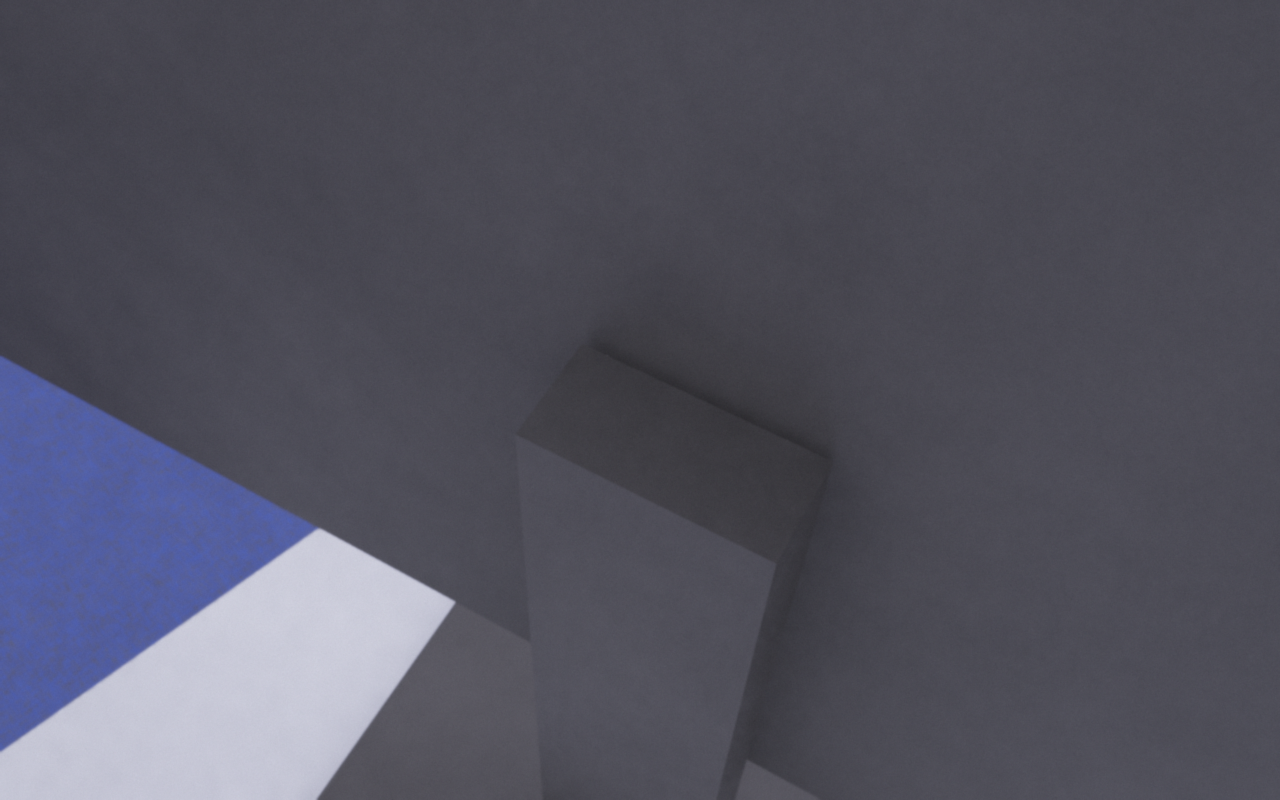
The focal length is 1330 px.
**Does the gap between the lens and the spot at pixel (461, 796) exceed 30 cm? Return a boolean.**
True

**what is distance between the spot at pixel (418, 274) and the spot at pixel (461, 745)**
Approximately 26.5 cm.

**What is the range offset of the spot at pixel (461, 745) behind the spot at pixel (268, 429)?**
Approximately 10.8 cm.

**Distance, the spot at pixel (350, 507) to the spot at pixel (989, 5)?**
Approximately 28.0 cm.

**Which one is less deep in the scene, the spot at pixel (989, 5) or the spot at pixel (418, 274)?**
The spot at pixel (989, 5).

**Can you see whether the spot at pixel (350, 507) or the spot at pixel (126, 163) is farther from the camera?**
The spot at pixel (350, 507).

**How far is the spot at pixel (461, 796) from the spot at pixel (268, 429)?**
Approximately 17.2 cm.

